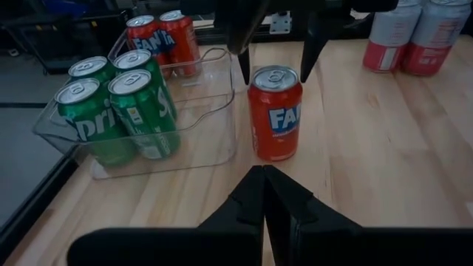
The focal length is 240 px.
**Question:** Would the green soda can at (137,59) have to move leftward in the image to sit directly above or below the red soda can at (275,91)?
A. yes
B. no
**Answer:** B. no

**Question:** In a mirrored, selfie-style preview of this shot, which way from the red soda can at (275,91) is the green soda can at (137,59): left or right?
A. left
B. right
**Answer:** B. right

